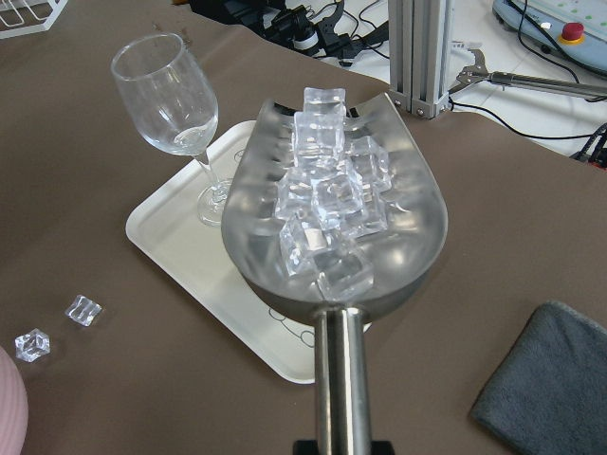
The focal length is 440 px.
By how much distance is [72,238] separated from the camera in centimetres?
52.9

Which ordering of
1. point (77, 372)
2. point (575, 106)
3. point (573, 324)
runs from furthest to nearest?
point (575, 106) > point (77, 372) > point (573, 324)

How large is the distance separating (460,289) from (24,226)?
527 millimetres

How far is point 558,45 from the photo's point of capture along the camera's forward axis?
665 mm

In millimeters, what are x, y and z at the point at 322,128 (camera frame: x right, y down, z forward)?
(8, -41, 186)

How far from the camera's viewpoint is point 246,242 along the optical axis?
0.527ft

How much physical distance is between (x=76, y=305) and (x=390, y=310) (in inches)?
15.92

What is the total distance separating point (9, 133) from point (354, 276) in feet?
2.42

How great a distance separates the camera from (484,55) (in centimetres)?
70.8

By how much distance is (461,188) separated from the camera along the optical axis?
46.4 cm

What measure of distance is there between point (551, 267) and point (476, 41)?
0.49 metres

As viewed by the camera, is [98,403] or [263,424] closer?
[263,424]

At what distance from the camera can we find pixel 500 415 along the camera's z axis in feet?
1.06

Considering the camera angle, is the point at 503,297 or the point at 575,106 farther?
the point at 575,106

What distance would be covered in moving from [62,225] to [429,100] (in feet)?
1.54

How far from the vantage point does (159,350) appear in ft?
1.39

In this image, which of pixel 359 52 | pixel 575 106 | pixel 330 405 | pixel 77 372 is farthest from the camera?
pixel 359 52

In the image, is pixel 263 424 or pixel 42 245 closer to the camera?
pixel 263 424

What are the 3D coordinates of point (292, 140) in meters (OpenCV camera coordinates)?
(-0.005, -0.036, 0.184)

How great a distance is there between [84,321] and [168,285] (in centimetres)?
9.1

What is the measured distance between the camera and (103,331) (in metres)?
0.45

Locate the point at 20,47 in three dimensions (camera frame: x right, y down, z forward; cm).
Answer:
(-55.6, -34.9, 85.2)

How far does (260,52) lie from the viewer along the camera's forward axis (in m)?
0.68
